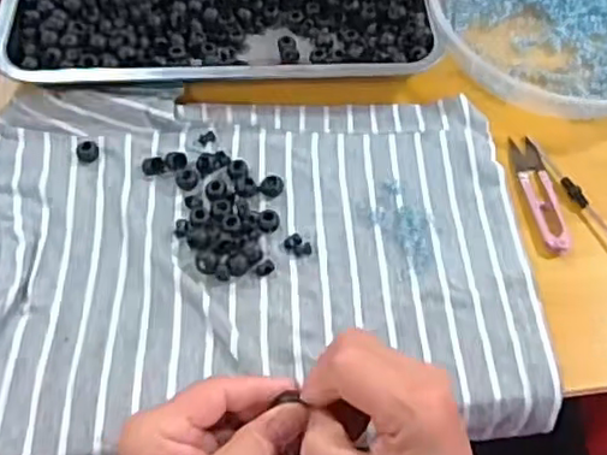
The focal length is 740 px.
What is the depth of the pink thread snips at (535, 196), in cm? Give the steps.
Edge pixels: (518, 140), (561, 256)
True size ~ 9.1 cm
Size in pixels = sqrt((561 - 518)**2 + (256 - 140)**2) = 124 px
Depth = focal length * true size / size in pixels = 740 * 9.1 / 124 = 54.3 cm
